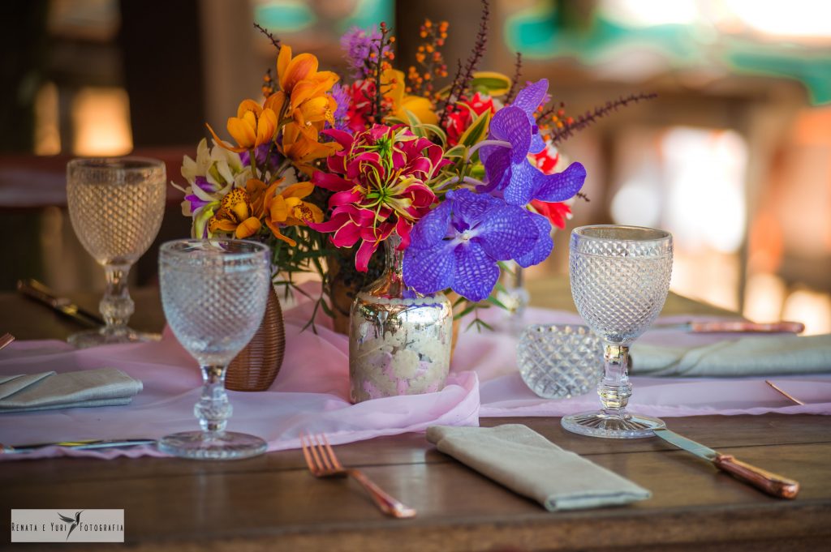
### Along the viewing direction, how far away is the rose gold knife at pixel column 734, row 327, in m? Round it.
1.50

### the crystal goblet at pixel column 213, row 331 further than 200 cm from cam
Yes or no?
no

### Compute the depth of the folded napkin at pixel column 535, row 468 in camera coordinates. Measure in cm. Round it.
104

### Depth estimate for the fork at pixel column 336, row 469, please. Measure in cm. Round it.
104

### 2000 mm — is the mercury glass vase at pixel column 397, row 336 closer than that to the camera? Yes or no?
yes

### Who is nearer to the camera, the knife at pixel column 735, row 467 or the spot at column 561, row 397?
knife at pixel column 735, row 467

